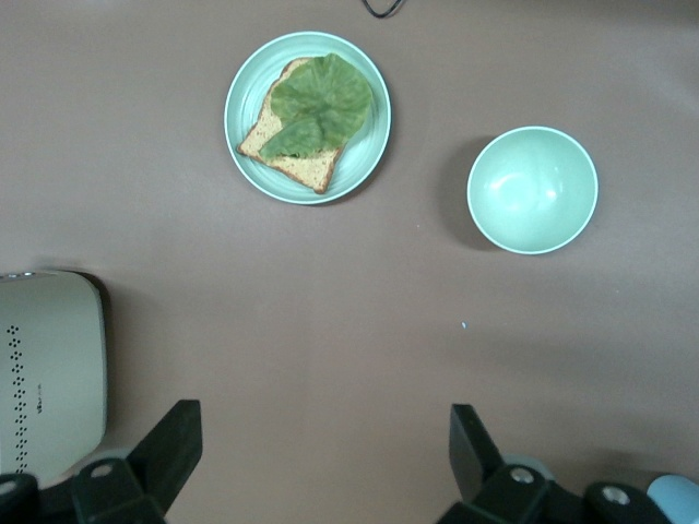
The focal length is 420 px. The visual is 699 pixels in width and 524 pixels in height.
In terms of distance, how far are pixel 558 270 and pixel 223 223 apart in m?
0.418

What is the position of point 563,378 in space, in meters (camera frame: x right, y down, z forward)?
(0.256, 0.136, 0.513)

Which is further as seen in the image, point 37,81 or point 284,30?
point 37,81

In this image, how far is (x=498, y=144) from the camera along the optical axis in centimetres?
45.8

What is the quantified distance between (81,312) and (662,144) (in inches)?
28.23

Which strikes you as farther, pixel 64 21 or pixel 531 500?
pixel 64 21

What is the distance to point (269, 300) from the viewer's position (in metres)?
0.544

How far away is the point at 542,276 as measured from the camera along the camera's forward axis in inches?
19.93

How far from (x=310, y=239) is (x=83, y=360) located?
31.5 cm

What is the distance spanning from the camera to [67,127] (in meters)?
0.552

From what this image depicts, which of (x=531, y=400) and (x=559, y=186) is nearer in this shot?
(x=559, y=186)

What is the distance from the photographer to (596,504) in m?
0.093

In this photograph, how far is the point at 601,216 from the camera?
1.620ft

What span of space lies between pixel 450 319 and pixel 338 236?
0.566 ft

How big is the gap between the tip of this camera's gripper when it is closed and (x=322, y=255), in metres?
0.376

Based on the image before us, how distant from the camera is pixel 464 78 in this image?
497 millimetres

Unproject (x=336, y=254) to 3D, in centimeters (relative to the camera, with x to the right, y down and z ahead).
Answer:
(-2.0, -1.5, 53.0)

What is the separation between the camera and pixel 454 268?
51.6 centimetres

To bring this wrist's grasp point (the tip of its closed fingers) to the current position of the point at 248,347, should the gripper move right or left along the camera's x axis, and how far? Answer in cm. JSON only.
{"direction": "left", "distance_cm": 12.6}

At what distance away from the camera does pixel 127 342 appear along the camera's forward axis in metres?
0.568

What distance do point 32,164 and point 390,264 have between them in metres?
0.496

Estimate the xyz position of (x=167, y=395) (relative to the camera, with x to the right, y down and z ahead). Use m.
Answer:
(-0.250, 0.174, 0.569)

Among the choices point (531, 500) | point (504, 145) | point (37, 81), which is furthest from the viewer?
point (37, 81)

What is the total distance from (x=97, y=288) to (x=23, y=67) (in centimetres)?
30.5

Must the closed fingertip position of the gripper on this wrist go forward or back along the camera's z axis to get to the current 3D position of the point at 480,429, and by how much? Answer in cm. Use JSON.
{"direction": "back", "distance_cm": 3.5}

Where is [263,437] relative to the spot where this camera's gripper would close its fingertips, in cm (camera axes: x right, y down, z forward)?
(-10.8, 16.4, 39.5)

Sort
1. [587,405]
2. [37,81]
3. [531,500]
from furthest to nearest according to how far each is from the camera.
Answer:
[37,81]
[587,405]
[531,500]
